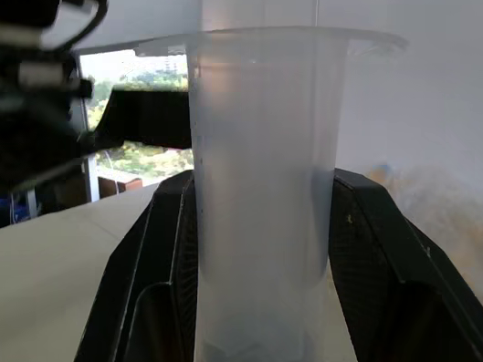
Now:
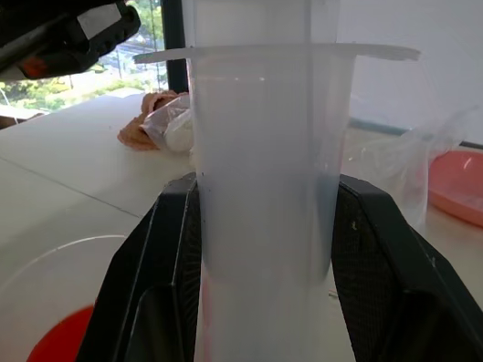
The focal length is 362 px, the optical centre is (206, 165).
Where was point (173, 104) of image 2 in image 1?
hidden
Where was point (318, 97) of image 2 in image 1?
moved
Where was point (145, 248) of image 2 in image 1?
on the gripper
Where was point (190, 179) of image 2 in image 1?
on the gripper
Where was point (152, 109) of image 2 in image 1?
hidden
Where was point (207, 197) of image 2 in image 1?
moved
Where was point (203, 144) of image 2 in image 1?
moved
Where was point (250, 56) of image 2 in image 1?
moved
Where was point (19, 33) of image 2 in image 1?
moved
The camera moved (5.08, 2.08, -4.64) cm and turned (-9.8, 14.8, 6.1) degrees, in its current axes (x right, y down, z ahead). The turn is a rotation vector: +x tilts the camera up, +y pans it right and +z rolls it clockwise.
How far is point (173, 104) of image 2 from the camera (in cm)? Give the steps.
Same point in image 1: hidden, so can't triangulate
Depth by eye ≈ 54.3 cm
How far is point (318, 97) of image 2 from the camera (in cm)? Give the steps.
Same point in image 1: it moved, so can't triangulate
Depth by eye ≈ 7.5 cm
